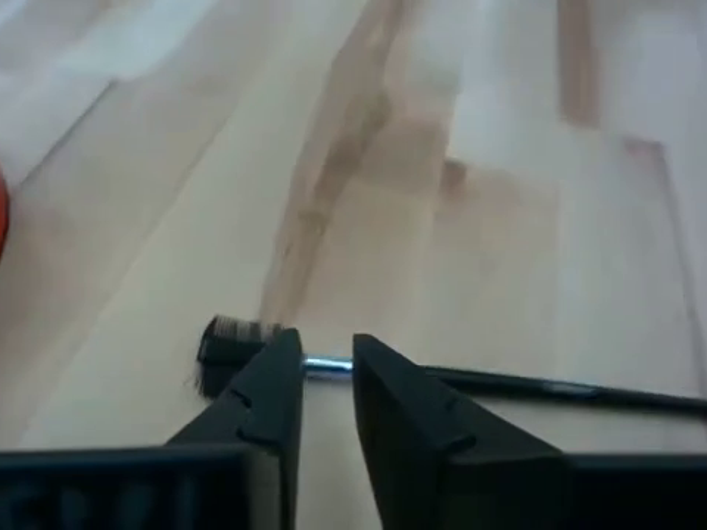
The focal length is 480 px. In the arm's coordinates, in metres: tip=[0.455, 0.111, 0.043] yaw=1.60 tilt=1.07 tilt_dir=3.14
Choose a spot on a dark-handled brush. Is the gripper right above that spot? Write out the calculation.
Dark-handled brush: pixel (550, 389)
Going straight down, the gripper lands at: (321, 401)
Offset right in the image: about 0.063 m
Offset up in the image: about 0.003 m
Image right, in the arm's axes = (cos(yaw), sin(yaw)) = (cos(1.60), sin(1.60)) = (-0.029, 1.000)
Image up, in the arm's axes = (-sin(yaw), cos(yaw)) = (-1.000, -0.029)
Move = offset right * image right + offset up * image up = 0.063 * (-0.029, 1.000) + 0.003 * (-1.000, -0.029) = (-0.005, 0.063) m
Goal = tip + move = (0.455, 0.111) + (-0.005, 0.063) = (0.450, 0.174) m
Distance to move = sqrt((-0.005)^2 + 0.063^2) = 0.063 m
Lined up (within 0.02 m)? 0.063 >= 0.02, so no
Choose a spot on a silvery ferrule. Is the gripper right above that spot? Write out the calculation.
Silvery ferrule: pixel (326, 367)
Going straight down, the gripper lands at: (321, 401)
Offset right in the image: about 0.001 m
Offset up in the image: about 0.009 m
Image right, in the arm's axes = (cos(yaw), sin(yaw)) = (cos(1.60), sin(1.60)) = (-0.029, 1.000)
Image up, in the arm's axes = (-sin(yaw), cos(yaw)) = (-1.000, -0.029)
Move = offset right * image right + offset up * image up = 0.001 * (-0.029, 1.000) + 0.009 * (-1.000, -0.029) = (-0.009, 0.001) m
Goal = tip + move = (0.455, 0.111) + (-0.009, 0.001) = (0.446, 0.112) m
Distance to move = sqrt((-0.009)^2 + 0.001^2) = 0.009 m
Lined up (within 0.02 m)? 0.009 < 0.02, so yes
